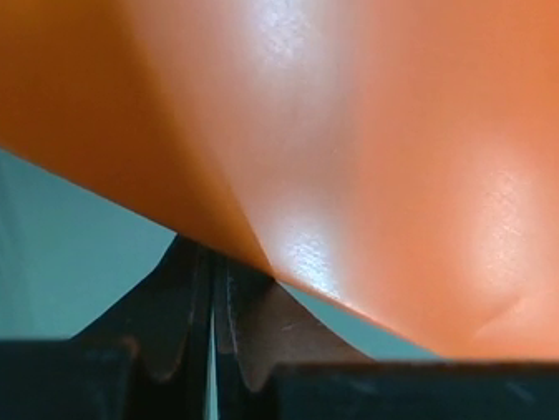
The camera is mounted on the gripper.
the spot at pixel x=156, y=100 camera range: 91 millimeters.
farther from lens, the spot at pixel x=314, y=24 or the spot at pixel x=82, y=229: The spot at pixel x=82, y=229.
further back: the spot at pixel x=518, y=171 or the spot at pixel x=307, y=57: The spot at pixel x=518, y=171.
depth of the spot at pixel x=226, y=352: 77 millimeters.
